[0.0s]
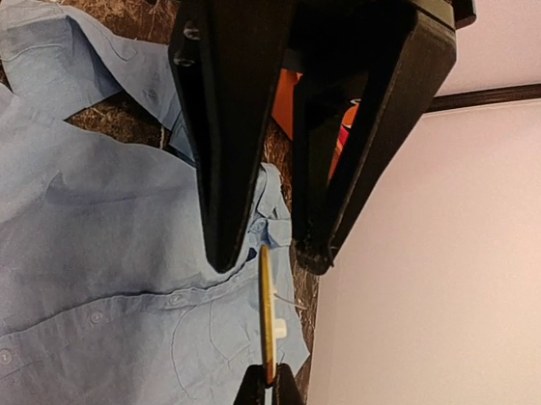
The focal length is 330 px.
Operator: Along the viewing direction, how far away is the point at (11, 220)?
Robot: roughly 15.6 cm
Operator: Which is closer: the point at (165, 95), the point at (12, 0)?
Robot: the point at (12, 0)
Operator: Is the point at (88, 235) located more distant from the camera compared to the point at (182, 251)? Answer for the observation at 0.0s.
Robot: no
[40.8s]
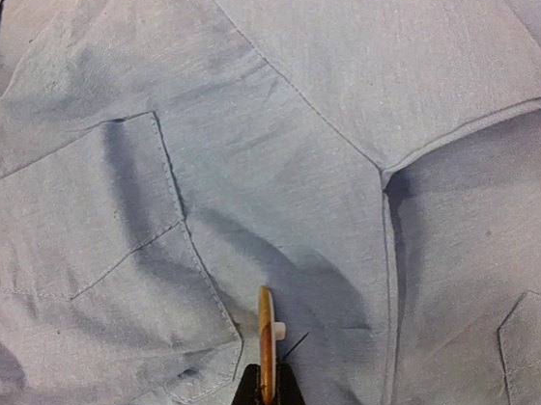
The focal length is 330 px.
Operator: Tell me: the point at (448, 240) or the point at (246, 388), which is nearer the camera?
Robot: the point at (246, 388)
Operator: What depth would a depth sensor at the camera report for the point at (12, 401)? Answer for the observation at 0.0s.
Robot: roughly 15.9 cm
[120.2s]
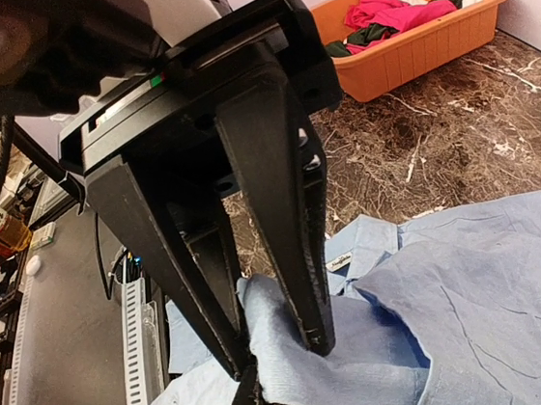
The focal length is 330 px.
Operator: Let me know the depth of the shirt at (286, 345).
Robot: roughly 8.5 cm
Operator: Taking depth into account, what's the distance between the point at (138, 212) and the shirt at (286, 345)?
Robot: roughly 5.6 cm
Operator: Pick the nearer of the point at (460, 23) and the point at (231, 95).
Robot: the point at (231, 95)
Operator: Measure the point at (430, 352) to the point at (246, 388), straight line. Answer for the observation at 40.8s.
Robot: roughly 6.4 cm
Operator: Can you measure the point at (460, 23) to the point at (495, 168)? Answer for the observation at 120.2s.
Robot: roughly 25.1 cm
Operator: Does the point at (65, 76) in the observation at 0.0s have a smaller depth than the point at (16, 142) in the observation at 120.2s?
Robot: yes
